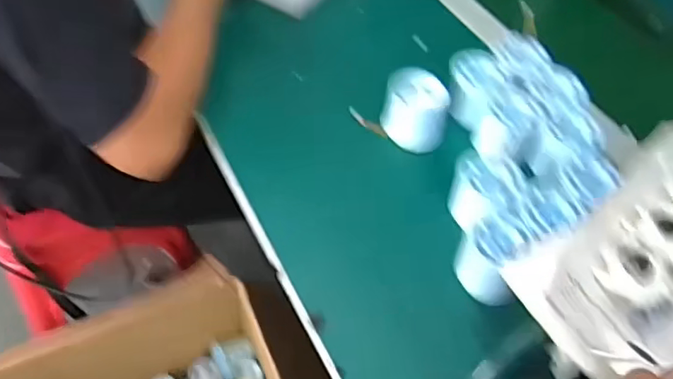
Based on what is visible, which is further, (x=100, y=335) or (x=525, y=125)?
(x=100, y=335)

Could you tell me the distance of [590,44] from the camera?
96.5cm

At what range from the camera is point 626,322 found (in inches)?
14.57

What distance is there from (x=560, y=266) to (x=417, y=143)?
22.3 centimetres

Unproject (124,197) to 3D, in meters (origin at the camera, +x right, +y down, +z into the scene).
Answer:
(-0.301, 0.012, 0.806)

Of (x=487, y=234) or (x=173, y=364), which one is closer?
(x=487, y=234)

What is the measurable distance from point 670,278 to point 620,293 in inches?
1.41

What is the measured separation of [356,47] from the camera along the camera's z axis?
67.2 cm

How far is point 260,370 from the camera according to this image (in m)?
0.908

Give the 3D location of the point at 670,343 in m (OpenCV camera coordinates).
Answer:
(0.214, 0.098, 0.363)

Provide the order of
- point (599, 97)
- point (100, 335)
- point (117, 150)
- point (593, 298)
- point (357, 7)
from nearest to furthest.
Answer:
point (593, 298), point (117, 150), point (357, 7), point (100, 335), point (599, 97)

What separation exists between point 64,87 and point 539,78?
442mm

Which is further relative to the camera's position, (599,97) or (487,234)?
(599,97)

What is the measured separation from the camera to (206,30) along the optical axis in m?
0.608

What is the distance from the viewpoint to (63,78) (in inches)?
18.44

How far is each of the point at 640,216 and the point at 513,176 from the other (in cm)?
11.0

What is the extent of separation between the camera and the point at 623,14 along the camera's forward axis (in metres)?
0.889

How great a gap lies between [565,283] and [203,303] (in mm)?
570

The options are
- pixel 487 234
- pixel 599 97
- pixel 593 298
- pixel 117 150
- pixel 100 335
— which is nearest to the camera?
pixel 593 298

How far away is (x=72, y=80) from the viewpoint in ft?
1.540

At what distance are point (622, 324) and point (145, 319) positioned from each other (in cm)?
64.7

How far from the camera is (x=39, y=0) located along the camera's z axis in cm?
44.6

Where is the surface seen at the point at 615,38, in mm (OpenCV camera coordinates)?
(444, -240, 904)
